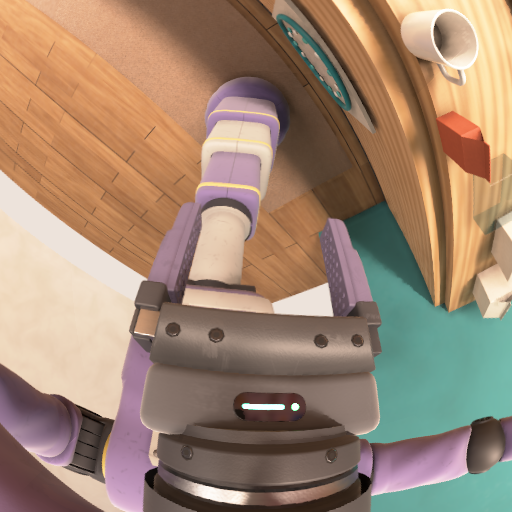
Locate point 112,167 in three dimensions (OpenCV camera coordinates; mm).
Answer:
(-1022, -630, 1378)

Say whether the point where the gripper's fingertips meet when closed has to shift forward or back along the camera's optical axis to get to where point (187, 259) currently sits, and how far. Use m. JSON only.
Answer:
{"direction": "back", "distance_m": 0.027}

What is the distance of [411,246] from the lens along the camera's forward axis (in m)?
1.141

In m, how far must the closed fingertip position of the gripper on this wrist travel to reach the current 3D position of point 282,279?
2.222

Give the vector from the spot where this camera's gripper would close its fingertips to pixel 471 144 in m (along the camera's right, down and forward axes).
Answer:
(0.336, -0.157, 0.101)

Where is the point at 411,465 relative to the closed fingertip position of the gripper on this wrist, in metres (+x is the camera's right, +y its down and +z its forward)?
(0.178, 0.265, 0.023)

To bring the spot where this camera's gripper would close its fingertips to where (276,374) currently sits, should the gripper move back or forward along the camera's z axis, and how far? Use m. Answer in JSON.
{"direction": "back", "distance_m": 0.070}

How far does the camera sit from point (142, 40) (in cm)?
75.6

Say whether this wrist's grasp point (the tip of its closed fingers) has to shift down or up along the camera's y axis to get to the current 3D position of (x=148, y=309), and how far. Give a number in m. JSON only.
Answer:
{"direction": "down", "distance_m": 0.038}

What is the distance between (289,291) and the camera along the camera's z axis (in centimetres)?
248.8

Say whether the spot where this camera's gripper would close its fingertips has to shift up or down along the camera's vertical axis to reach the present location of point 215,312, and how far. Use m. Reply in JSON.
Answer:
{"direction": "down", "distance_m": 0.037}

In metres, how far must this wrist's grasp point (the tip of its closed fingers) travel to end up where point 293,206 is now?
1.566

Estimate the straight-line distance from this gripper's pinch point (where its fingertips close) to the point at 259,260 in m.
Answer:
1.979

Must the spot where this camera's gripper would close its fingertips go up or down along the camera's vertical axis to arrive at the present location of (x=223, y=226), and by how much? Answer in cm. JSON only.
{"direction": "up", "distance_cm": 3.6}

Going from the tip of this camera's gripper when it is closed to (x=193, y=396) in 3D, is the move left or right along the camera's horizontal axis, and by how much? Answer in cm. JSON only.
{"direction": "left", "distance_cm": 2.0}

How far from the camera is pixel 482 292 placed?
603 mm

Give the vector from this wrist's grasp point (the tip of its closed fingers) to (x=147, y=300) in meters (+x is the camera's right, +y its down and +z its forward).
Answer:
(-0.043, 0.035, -0.052)

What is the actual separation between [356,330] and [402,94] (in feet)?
1.590

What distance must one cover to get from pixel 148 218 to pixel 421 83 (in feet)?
6.201

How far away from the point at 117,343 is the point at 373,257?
287.4 cm
